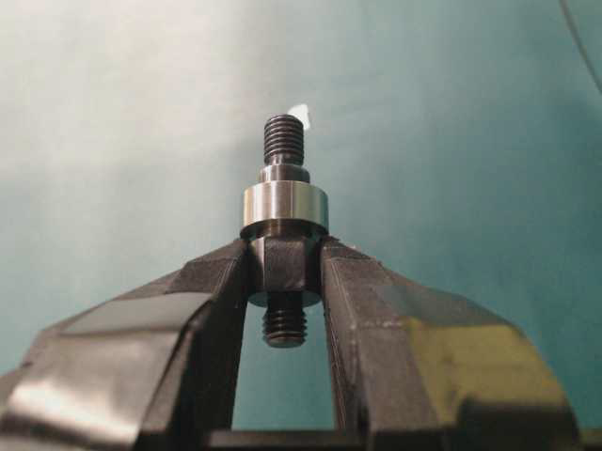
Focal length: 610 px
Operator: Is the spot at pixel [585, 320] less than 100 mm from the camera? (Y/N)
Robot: N
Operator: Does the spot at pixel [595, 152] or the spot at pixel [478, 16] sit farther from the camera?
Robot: the spot at pixel [478, 16]
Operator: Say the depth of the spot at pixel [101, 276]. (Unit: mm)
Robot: around 229 mm
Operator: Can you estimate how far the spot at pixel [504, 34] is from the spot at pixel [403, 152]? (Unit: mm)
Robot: around 74 mm
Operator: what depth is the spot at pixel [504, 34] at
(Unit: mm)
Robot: around 260 mm
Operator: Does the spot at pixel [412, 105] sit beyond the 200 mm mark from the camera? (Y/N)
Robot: Y
